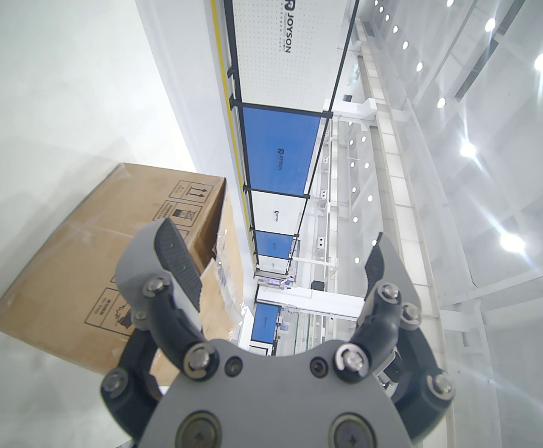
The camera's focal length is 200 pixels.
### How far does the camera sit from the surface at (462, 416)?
~333.1 cm

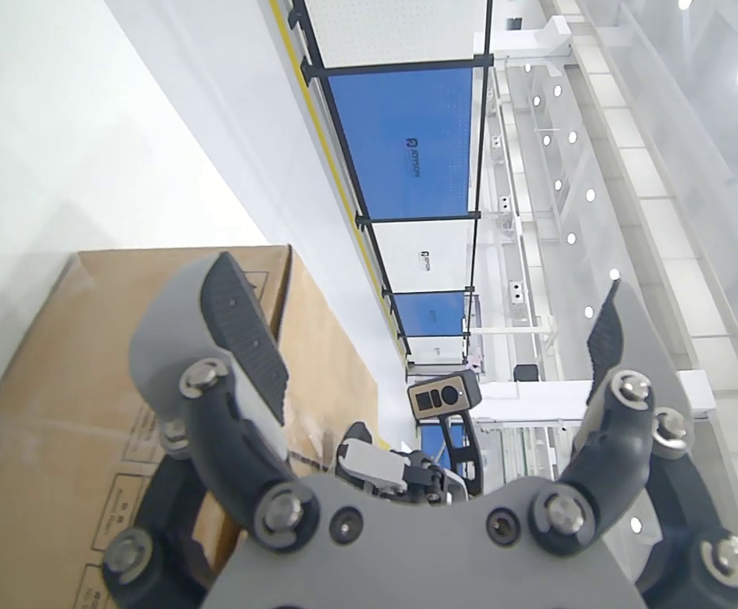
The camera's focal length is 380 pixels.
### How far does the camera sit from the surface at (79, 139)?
~27.9 cm

